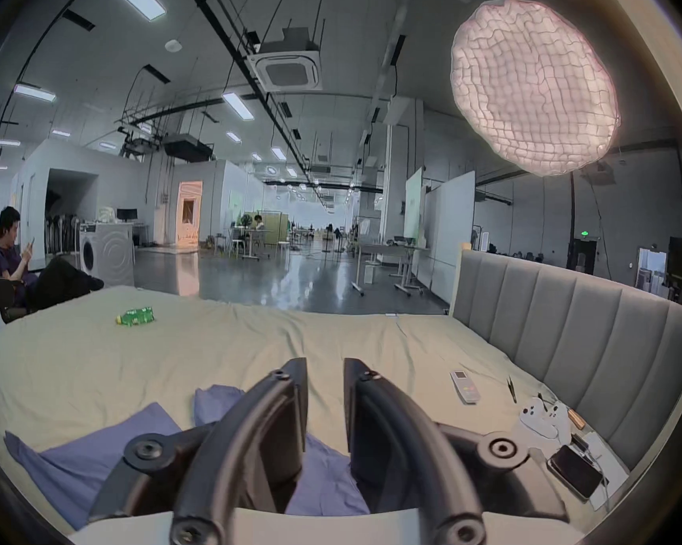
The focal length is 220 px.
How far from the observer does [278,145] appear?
6.676m

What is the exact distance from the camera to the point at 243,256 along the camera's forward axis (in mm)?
5287

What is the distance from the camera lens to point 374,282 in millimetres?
4114

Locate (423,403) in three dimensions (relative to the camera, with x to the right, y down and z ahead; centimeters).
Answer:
(20.4, 31.9, 46.8)

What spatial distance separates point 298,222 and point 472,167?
6362 millimetres

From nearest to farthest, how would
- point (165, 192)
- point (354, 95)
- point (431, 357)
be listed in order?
point (431, 357)
point (354, 95)
point (165, 192)

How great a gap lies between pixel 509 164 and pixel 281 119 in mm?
7684

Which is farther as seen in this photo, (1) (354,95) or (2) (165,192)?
(2) (165,192)

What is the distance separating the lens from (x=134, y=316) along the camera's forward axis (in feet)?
1.976

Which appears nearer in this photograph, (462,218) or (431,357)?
(431,357)

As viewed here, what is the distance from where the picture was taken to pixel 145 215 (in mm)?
5181

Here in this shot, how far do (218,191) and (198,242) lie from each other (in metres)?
1.769

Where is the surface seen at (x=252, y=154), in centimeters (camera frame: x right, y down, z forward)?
(-306.5, -412.0, 671.5)

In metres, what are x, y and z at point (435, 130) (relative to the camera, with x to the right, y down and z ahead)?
(3.032, -4.377, 5.719)

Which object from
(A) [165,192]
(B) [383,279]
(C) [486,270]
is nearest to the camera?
(C) [486,270]

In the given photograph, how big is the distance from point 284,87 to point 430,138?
5.088 meters

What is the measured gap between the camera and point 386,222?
5.725 metres

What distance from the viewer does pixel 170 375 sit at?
42.3cm

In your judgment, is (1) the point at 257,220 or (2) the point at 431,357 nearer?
(2) the point at 431,357

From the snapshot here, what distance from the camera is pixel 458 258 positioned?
105.9 cm

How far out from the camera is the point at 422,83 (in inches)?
158.18

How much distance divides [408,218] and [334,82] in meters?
4.074

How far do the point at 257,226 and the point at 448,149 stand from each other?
657.7 cm
